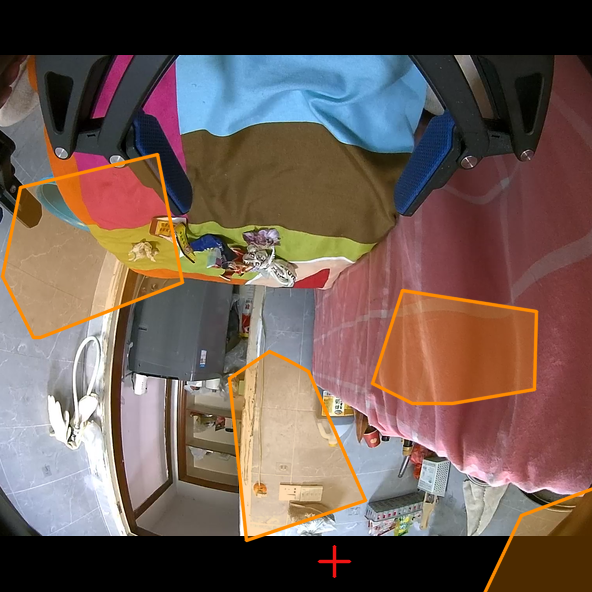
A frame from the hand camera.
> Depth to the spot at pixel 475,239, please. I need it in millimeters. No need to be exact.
About 125 millimeters.
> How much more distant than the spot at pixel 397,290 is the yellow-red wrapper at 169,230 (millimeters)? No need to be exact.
About 47 millimeters.
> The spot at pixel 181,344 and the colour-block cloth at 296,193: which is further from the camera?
The spot at pixel 181,344.
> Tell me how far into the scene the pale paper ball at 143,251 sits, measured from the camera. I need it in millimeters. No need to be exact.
About 348 millimeters.
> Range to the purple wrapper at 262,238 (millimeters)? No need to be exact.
About 310 millimeters.
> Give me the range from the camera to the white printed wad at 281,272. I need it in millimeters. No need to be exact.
About 385 millimeters.
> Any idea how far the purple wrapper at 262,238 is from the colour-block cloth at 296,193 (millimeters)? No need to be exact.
About 94 millimeters.
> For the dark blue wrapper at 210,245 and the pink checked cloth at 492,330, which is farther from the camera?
The dark blue wrapper.
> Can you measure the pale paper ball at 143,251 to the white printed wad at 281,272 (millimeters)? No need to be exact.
About 242 millimeters.
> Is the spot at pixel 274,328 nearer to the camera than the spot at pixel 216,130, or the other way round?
The spot at pixel 216,130.
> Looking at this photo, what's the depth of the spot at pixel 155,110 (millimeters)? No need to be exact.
About 128 millimeters.
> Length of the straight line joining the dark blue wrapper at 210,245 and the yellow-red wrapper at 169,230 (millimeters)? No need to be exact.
About 77 millimeters.
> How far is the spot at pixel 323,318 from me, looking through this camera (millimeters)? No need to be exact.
About 659 millimeters.
